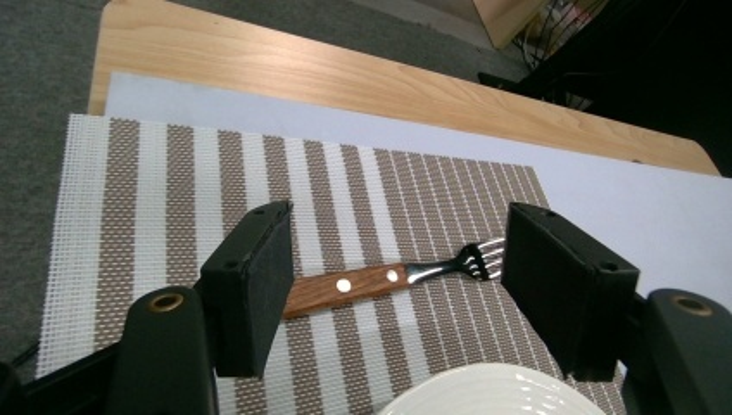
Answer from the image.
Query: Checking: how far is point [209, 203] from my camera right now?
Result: roughly 17.2 centimeters
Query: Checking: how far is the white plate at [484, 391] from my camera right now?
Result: roughly 14.9 centimeters
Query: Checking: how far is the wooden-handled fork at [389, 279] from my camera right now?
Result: roughly 18.3 centimeters
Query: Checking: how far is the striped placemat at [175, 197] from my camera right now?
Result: roughly 16.6 centimeters
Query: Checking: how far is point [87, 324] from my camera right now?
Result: roughly 13.3 centimeters
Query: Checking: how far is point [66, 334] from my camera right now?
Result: roughly 12.9 centimeters
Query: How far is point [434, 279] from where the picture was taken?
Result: roughly 20.9 centimeters
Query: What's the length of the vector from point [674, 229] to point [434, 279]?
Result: roughly 32.2 centimeters
